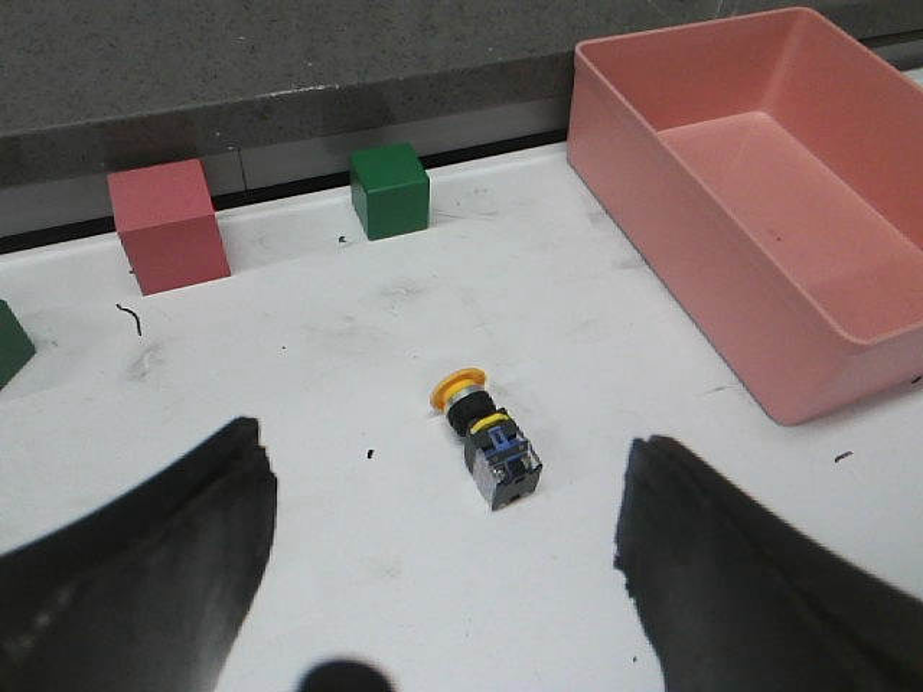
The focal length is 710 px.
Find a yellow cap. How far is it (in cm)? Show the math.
Pixel: (463, 378)
Edges: (431, 401), (480, 371)
Size in the image = sqrt((480 - 431)^2 + (401 - 371)^2) = 57 px
Real size ≈ 3.4 cm
Depth = focal length * real size / size in the image = 710 * 3.4 / 57 = 42.4 cm
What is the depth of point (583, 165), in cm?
58.2
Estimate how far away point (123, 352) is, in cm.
45.1
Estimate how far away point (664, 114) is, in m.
0.631
